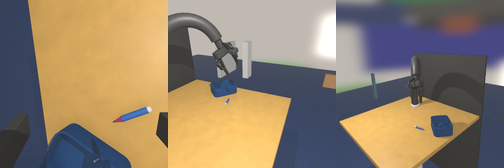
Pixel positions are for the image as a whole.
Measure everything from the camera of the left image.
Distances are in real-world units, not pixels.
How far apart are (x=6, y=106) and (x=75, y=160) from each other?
4.947 ft

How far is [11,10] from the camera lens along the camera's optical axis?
1.576m

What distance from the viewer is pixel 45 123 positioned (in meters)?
0.397

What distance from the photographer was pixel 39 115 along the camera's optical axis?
1.455 metres

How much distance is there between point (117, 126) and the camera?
336mm

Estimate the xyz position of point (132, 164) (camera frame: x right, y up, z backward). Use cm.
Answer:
(11.0, -18.2, -32.6)

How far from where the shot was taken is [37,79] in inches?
57.64

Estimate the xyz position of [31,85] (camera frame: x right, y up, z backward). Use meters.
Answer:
(-0.563, -0.014, -1.487)

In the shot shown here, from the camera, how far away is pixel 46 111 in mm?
395

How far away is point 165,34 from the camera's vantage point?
30.7 cm

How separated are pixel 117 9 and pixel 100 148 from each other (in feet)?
1.054

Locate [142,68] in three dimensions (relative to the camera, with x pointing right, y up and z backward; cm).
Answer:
(13.0, 3.5, -32.1)

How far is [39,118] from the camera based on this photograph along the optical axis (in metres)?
1.453

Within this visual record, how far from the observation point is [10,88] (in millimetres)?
1577
